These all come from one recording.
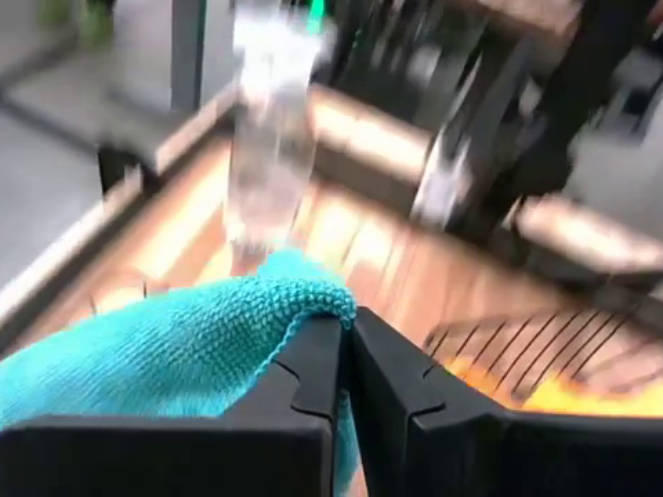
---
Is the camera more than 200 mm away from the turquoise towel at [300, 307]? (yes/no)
No.
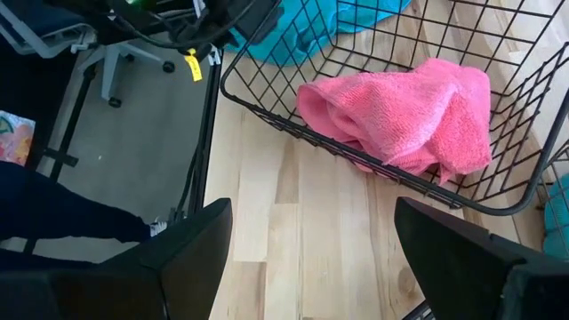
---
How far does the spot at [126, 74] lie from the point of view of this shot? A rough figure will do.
1858 mm.
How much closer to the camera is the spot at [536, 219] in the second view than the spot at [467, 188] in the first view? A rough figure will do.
299 mm.
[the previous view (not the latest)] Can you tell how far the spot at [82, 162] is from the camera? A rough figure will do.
1696 mm.
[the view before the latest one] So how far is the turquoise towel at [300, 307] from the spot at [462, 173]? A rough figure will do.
566 mm.
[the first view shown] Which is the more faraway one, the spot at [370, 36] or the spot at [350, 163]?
The spot at [370, 36].
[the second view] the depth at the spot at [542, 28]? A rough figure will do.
360 mm.
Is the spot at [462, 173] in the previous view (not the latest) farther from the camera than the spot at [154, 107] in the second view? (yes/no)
No.
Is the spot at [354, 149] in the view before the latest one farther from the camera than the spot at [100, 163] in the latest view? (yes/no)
No.
